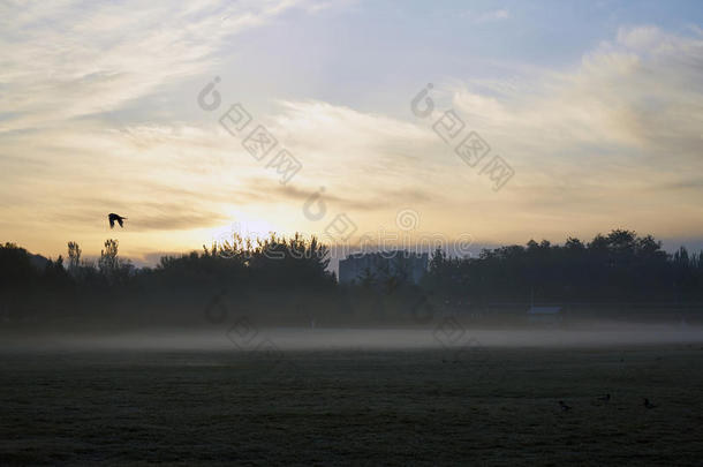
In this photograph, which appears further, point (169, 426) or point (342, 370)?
point (342, 370)

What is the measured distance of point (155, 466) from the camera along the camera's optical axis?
1209 cm

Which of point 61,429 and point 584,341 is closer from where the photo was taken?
point 61,429

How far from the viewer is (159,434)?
1456 cm

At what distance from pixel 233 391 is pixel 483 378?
26.0 feet

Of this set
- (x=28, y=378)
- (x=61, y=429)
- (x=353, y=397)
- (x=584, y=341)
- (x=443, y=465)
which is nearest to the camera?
(x=443, y=465)

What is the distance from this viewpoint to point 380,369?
28375mm

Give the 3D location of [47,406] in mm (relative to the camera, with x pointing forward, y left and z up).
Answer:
(17875, 6877, -3915)

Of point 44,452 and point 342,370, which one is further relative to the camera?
point 342,370

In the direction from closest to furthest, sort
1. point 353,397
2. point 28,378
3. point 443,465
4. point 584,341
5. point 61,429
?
point 443,465
point 61,429
point 353,397
point 28,378
point 584,341

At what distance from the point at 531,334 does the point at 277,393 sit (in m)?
62.9

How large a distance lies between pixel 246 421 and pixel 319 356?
20.9 m

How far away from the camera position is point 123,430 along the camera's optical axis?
14891 mm

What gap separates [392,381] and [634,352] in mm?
20816

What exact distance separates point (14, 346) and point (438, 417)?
44.9m

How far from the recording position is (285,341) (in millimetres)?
57438

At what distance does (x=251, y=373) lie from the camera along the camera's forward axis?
27.3 metres

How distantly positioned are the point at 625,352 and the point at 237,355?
63.8 feet

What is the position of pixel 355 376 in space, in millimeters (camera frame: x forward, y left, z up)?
(25391, -130, -4597)

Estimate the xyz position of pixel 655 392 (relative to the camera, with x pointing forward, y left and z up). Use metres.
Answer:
(20.39, -7.85, -4.11)

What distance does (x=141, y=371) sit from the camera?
27.4 meters

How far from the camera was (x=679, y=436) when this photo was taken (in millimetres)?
14312

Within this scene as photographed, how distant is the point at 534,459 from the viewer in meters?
12.5
